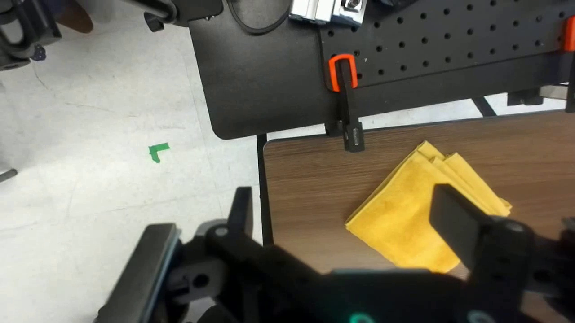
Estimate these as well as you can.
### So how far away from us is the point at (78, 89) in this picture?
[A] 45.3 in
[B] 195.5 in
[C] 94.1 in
[A] 45.3 in

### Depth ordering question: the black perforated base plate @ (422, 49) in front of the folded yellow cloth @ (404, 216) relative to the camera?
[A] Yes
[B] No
[A] Yes

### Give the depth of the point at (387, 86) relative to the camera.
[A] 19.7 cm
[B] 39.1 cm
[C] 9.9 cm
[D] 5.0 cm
[B] 39.1 cm

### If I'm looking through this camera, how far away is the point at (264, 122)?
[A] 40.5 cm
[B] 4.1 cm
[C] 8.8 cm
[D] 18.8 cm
[A] 40.5 cm

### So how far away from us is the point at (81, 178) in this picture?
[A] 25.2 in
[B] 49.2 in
[B] 49.2 in

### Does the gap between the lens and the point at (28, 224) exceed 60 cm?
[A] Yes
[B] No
[A] Yes

